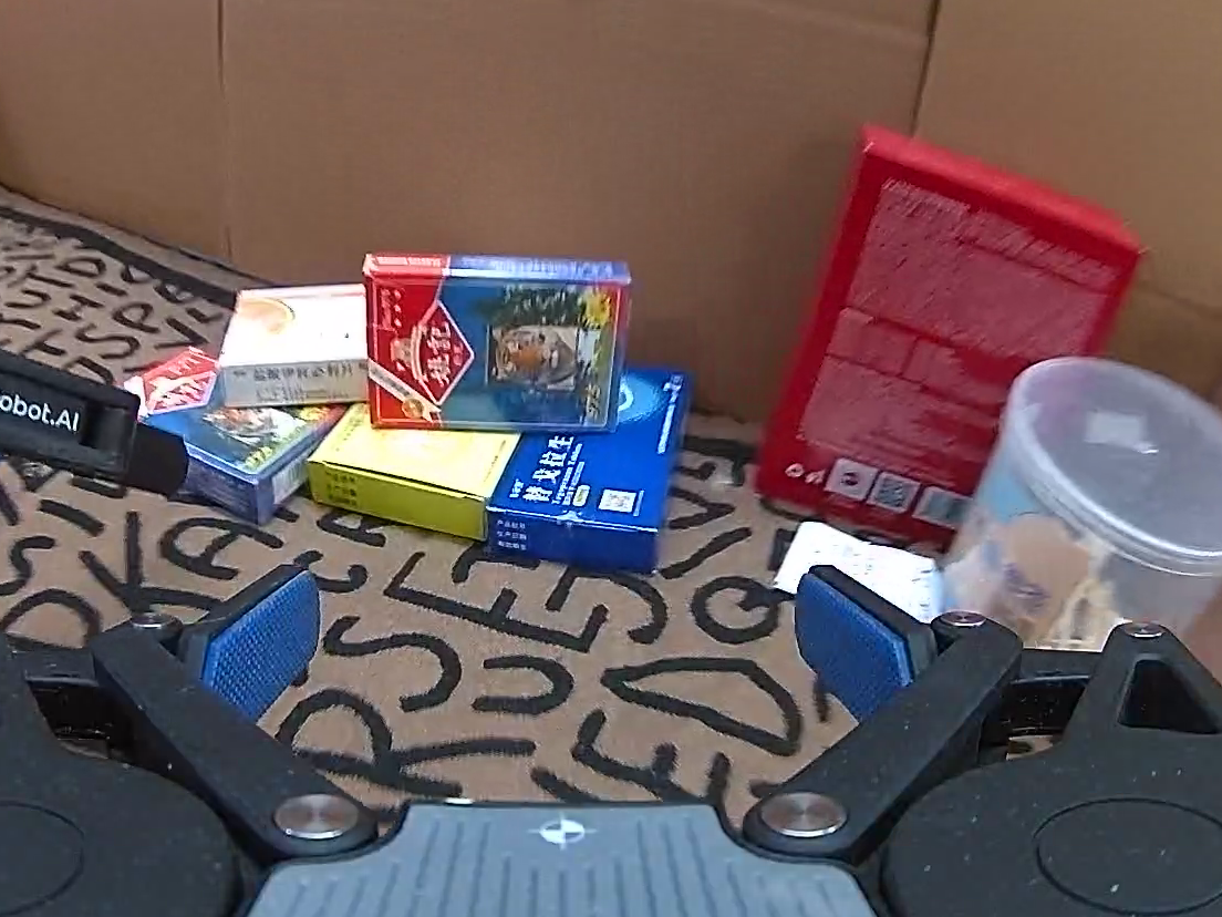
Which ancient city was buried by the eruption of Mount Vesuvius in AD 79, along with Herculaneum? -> Pompeii was buried by that eruption.
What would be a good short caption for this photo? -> Robot gripper facing small boxes and a tub
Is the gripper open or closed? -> The gripper is open, with its two blue pads held apart.
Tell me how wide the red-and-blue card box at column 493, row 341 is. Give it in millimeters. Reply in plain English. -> About 63 millimeters, judging by the image.
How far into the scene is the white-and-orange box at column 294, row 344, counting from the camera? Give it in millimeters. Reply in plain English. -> Approximately 307 millimeters.
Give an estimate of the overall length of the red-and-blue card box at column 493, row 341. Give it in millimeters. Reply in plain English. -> I'd put the red-and-blue card box at column 493, row 341 at 91 millimeters.
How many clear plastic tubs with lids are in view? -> There is one clear plastic tub with a lid.
